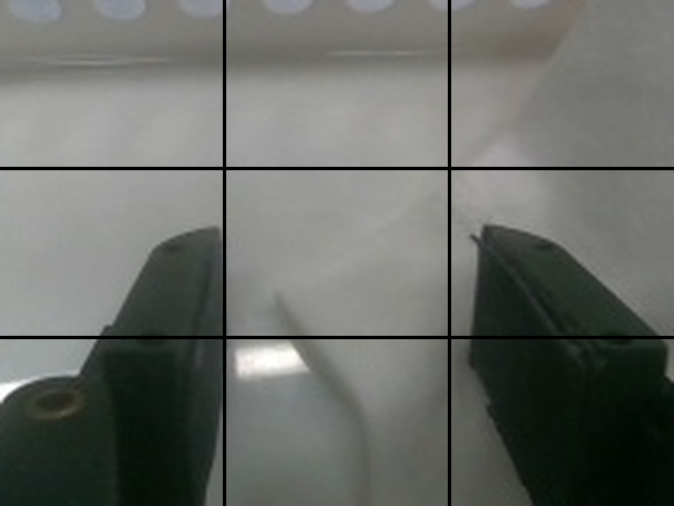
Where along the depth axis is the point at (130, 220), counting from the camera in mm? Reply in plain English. Approximately 117 mm.
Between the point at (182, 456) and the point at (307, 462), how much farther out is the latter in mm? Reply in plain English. About 39 mm further away.
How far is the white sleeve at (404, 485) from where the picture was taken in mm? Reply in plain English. Close to 109 mm.
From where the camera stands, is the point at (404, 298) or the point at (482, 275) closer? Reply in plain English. The point at (482, 275) is nearer the lens.
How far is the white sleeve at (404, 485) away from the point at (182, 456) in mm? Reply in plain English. I get 49 mm.
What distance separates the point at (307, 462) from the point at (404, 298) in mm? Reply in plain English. approx 31 mm
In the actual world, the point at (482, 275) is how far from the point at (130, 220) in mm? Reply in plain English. About 59 mm.
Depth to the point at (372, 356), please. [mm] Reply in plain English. Around 113 mm.
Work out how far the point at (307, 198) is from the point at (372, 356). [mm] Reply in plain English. The distance is about 29 mm.
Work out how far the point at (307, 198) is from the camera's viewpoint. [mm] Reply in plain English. 122 mm from the camera.
